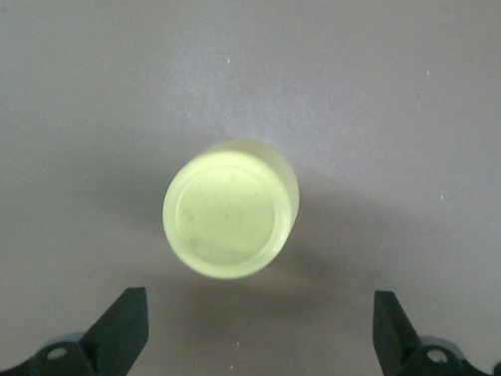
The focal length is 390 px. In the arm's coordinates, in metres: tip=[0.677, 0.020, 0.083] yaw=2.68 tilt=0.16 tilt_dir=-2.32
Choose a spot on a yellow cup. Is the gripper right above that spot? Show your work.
Yellow cup: at (232, 200)
Where the gripper would land: (265, 257)
Gap right in the picture ~ -0.012 m
Gap up in the picture ~ 0.043 m
Picture right, in the arm's axes = (cos(yaw), sin(yaw)) = (cos(2.68), sin(2.68)) = (-0.895, 0.445)
Picture up, in the arm's axes = (-sin(yaw), cos(yaw)) = (-0.445, -0.895)
Move = gap right * picture right + gap up * picture up = -0.012 * (-0.895, 0.445) + 0.043 * (-0.445, -0.895) = (-0.008, -0.044) m
Target = tip + move = (0.677, 0.020) + (-0.008, -0.044) = (0.669, -0.024) m
Distance to move = sqrt((-0.008)**2 + (-0.044)**2) = 0.045 m
Lined up (within 0.02 m)? 0.045 >= 0.02, so no
